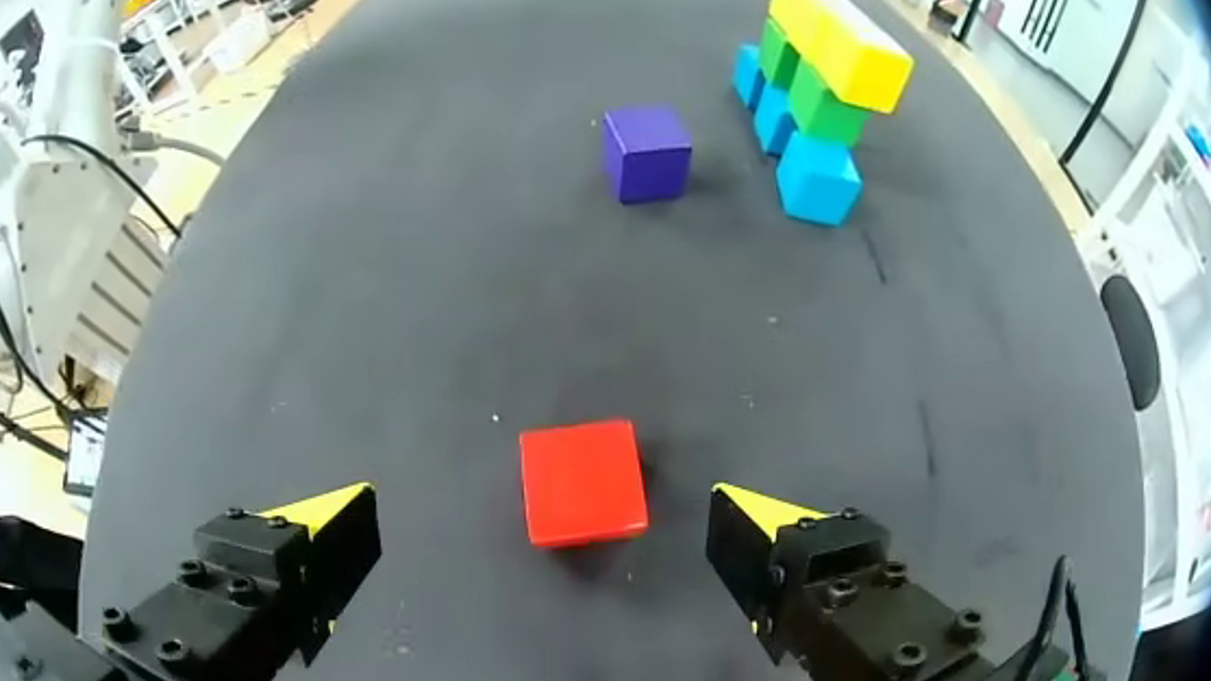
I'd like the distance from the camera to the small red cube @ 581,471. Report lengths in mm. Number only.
113
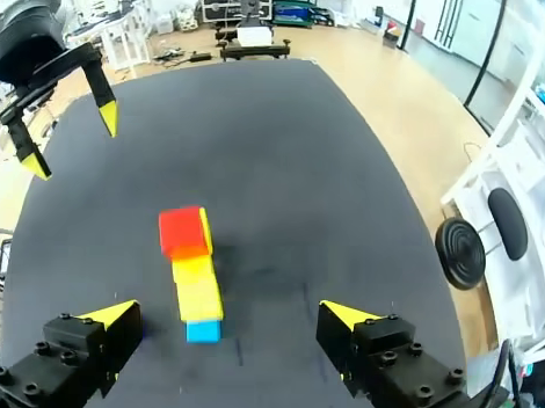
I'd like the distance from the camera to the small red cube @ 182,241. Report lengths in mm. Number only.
165
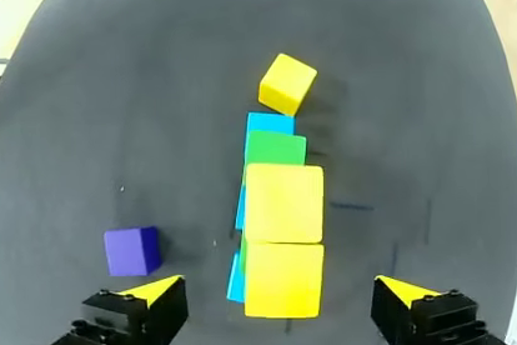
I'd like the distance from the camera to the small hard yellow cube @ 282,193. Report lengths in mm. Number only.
101
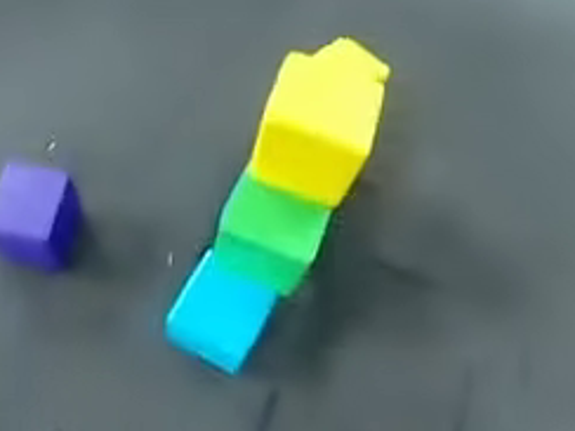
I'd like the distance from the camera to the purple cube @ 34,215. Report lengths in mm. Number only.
166
